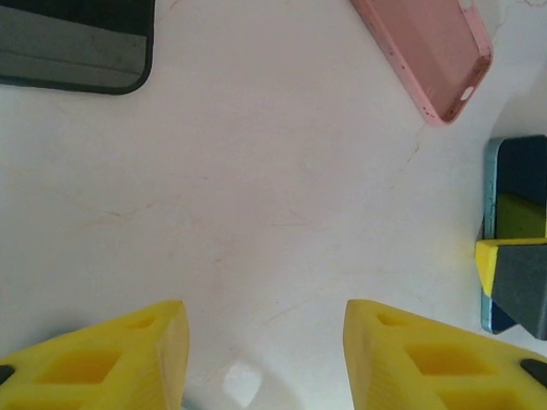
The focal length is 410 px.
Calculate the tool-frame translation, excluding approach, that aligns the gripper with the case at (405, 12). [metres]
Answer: The alignment correction needed for the case at (405, 12) in the gripper's frame is 0.083 metres to the right and 0.050 metres up.
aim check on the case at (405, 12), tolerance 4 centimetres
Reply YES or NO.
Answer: NO
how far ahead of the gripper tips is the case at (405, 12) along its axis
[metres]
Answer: Roughly 0.187 metres ahead of the tips.
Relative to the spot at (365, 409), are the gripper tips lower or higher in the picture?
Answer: In the picture, the gripper tips appear higher than the spot at (365, 409).
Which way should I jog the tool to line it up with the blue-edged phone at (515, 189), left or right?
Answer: From what I can see, right.
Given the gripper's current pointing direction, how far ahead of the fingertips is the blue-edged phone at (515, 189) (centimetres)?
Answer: That'd be 19.4 centimetres.
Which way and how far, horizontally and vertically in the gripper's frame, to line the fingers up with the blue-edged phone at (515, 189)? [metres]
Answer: It's 0.185 metres to the right and 0.072 metres down.
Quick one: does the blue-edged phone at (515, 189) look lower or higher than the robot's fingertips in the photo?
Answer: In the photo, the blue-edged phone at (515, 189) appears higher than the robot's fingertips.
